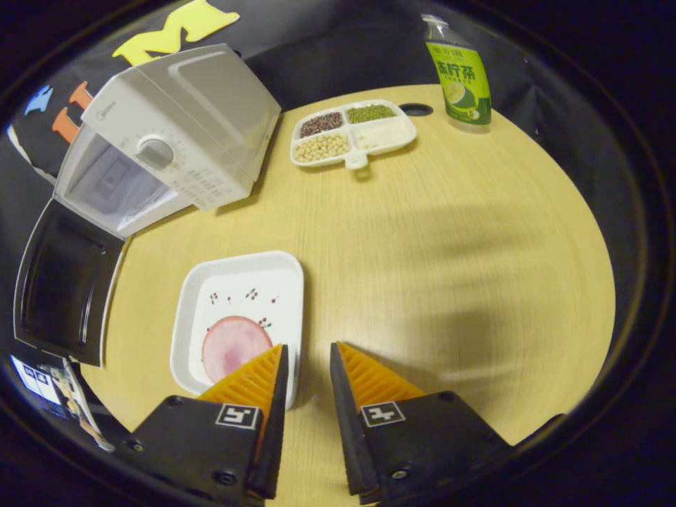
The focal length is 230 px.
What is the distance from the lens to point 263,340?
0.535 feet

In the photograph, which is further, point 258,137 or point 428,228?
point 258,137

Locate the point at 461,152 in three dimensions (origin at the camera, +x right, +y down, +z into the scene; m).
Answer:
(0.146, -0.127, 0.202)

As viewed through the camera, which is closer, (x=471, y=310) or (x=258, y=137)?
(x=471, y=310)

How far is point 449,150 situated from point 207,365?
1.178 ft

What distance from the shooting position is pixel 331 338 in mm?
158

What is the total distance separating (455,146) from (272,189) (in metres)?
0.233

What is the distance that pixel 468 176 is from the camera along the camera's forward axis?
186 millimetres

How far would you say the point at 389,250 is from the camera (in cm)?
17.9

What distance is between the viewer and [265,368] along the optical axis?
105mm

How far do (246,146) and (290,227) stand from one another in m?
0.140

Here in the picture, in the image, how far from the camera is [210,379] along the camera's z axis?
15.4cm

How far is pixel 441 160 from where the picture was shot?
0.205 meters

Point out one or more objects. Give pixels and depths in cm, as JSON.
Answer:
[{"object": "plate", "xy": [241, 310], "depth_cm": 18.4}]

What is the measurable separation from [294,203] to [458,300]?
0.192 m

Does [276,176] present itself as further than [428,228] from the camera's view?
Yes

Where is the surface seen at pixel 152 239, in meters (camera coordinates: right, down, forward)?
(-0.347, -0.035, 0.317)

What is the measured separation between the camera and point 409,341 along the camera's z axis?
0.140 metres
